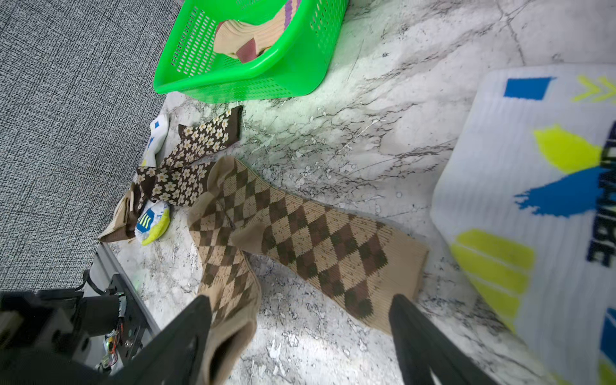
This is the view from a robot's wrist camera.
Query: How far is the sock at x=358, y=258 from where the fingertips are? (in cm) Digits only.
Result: 11.6
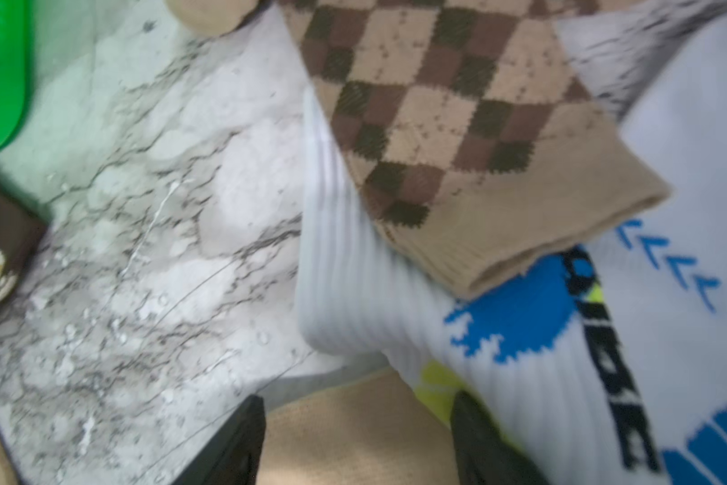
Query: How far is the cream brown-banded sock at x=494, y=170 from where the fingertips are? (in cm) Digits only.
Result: 8.5
